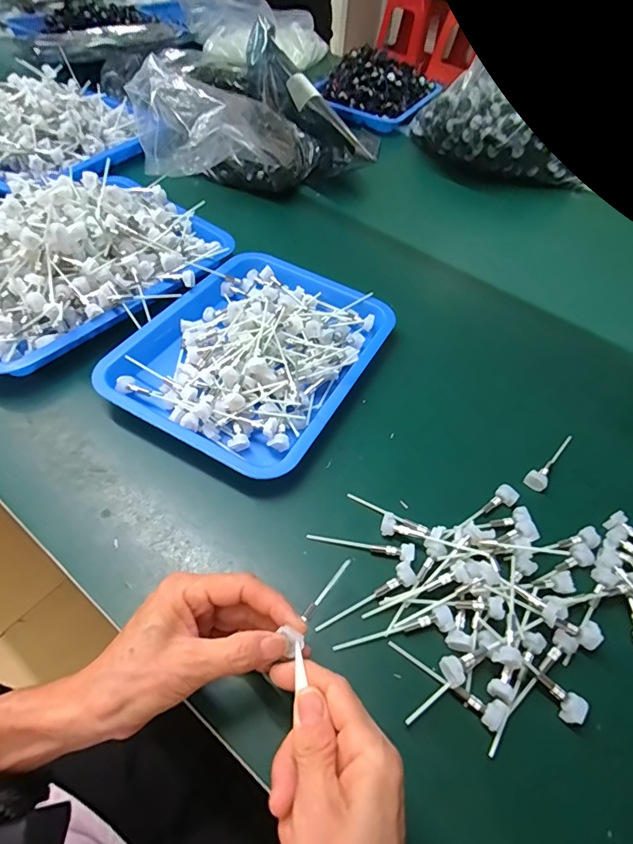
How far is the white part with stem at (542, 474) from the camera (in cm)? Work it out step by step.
Opposite edges: (523, 484), (572, 436)
Real size ≈ 6.8 cm
Size in pixels = √((572 − 523)² + (484 − 436)²) = 69 px
Focal length ≈ 450 px
Depth = focal length × real size ÷ size in pixels = 450 × 6.8 ÷ 69 = 44.3 cm
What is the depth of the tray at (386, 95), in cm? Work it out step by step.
Opposite edges: (342, 57), (410, 122)
Real size ≈ 19.9 cm
Size in pixels = √((410 − 342)² + (122 − 57)²) = 94 px
Depth = focal length × real size ÷ size in pixels = 450 × 19.9 ÷ 94 = 95.3 cm
